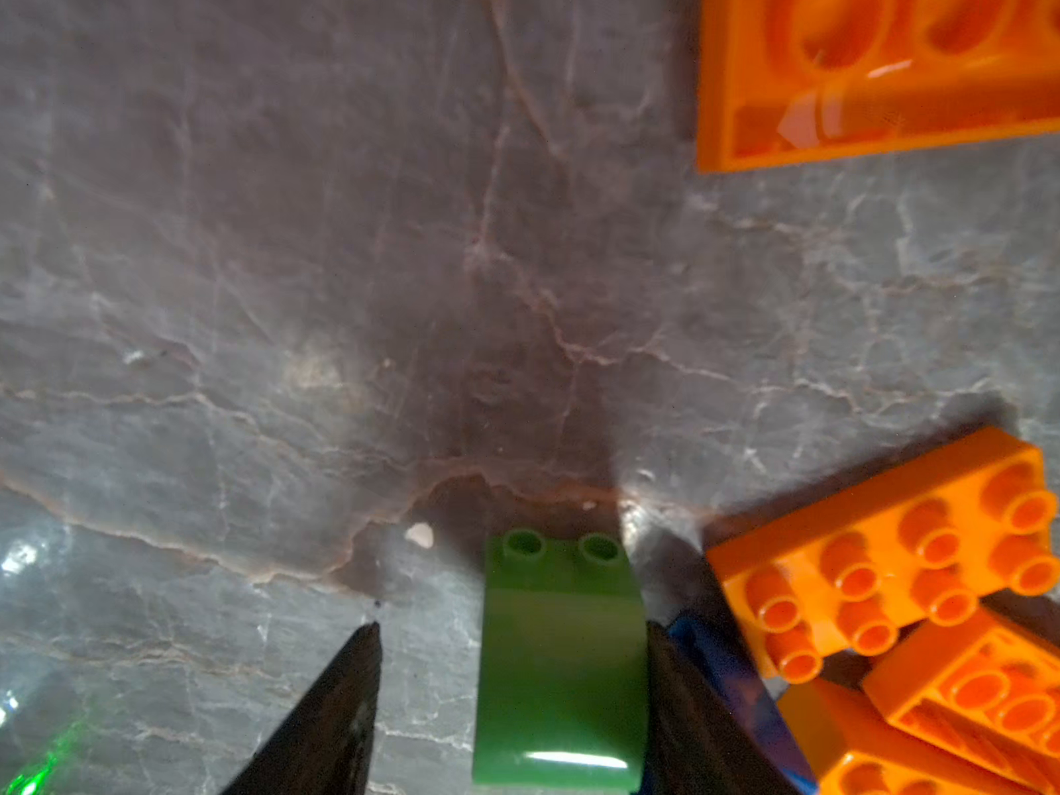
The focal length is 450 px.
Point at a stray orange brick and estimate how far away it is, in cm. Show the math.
Pixel: (890, 556)
Edge pixels: (864, 483), (923, 618)
Span in the image = sqrt((923 - 864)^2 + (618 - 483)^2) = 147 px
Actual span: about 3.3 cm
Depth = focal length * actual span / span in the image = 450 * 3.3 / 147 = 10.1 cm
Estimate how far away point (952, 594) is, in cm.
9.1
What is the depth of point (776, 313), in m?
0.09
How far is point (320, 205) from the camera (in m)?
0.08
